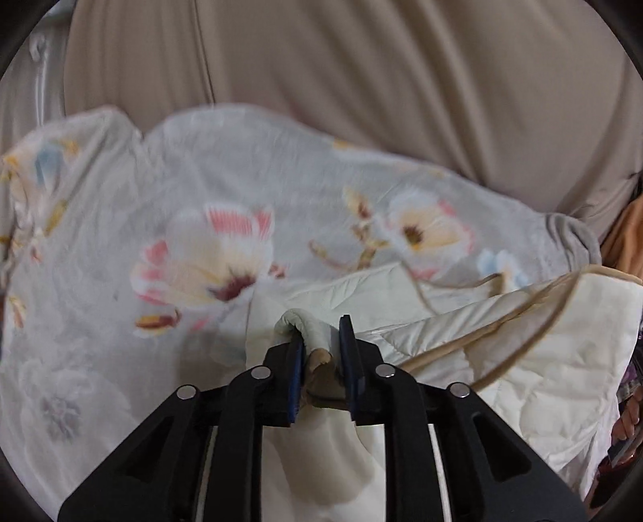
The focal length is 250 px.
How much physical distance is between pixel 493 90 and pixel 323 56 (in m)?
0.315

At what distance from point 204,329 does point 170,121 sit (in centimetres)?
37.0

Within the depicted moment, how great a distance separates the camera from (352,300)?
275 mm

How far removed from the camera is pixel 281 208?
32.8 cm

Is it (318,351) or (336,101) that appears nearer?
(318,351)

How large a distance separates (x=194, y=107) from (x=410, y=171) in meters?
0.442

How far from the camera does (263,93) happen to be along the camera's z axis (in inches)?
14.39

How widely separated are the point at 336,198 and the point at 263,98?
0.242 metres

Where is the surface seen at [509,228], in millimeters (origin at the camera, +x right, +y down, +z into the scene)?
(420, -75, 428)

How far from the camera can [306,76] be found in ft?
1.107

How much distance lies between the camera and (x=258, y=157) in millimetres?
356

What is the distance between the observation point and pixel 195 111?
337 millimetres

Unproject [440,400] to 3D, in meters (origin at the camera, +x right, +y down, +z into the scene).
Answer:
(0.041, 0.047, 0.067)

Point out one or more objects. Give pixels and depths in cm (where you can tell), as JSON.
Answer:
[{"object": "cream quilted jacket", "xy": [543, 361]}, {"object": "floral blanket", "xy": [120, 281], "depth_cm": 22.2}]

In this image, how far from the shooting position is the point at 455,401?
6.0 centimetres

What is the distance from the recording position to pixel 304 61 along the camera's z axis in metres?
0.313

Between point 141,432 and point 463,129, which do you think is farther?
point 463,129

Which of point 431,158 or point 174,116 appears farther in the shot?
point 431,158
